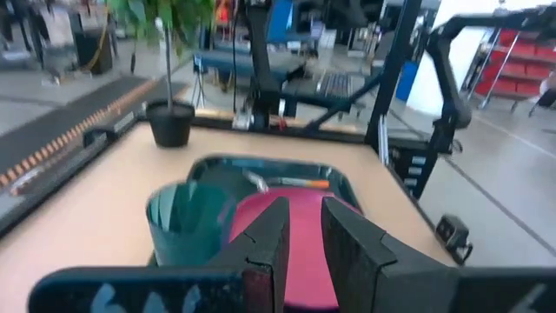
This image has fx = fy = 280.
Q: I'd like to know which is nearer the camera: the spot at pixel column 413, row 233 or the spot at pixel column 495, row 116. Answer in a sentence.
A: That would be the spot at pixel column 413, row 233.
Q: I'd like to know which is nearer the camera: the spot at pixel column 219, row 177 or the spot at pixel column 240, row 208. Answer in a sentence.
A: That would be the spot at pixel column 240, row 208.
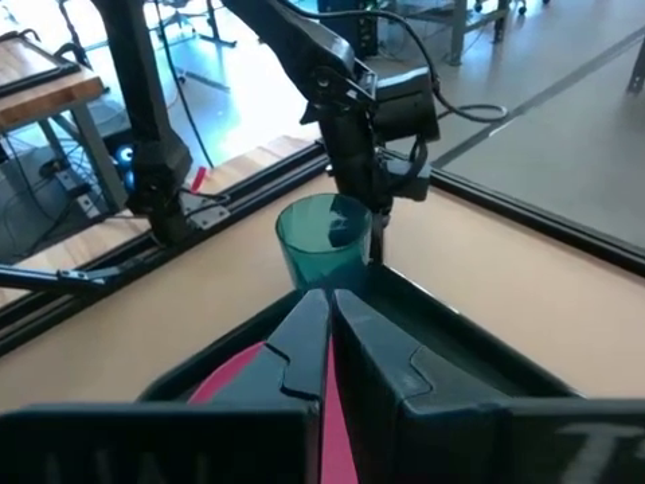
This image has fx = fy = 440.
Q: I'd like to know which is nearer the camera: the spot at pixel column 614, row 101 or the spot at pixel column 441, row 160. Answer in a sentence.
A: That would be the spot at pixel column 441, row 160.
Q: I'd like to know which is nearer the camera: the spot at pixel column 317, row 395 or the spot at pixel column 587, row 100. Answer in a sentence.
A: That would be the spot at pixel column 317, row 395.
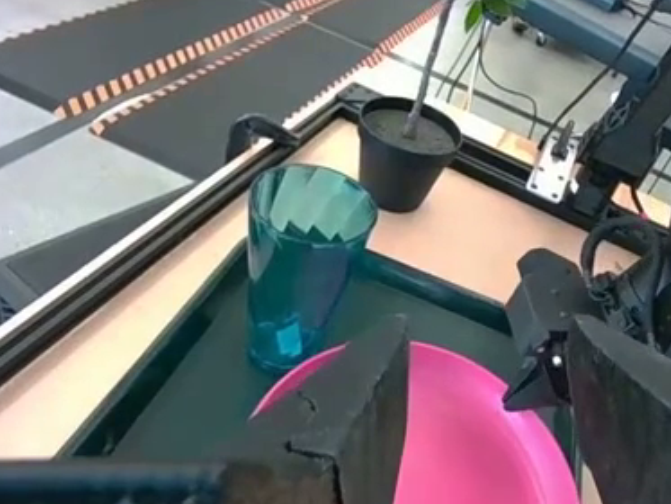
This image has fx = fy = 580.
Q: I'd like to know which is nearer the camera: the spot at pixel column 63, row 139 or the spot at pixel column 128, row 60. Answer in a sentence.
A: That would be the spot at pixel column 63, row 139.
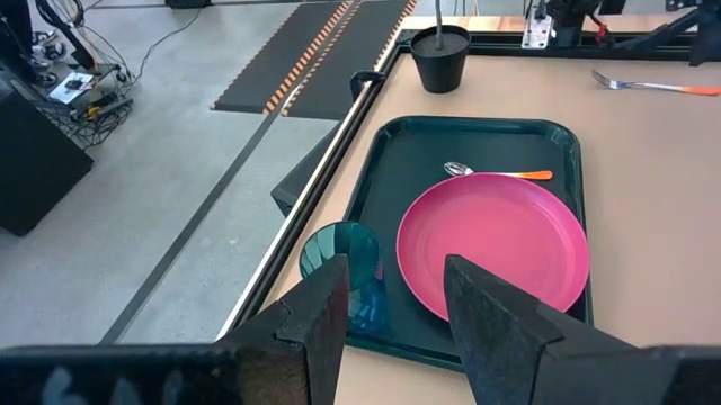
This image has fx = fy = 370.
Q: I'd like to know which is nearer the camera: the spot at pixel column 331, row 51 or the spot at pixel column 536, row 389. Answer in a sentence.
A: That would be the spot at pixel column 536, row 389.
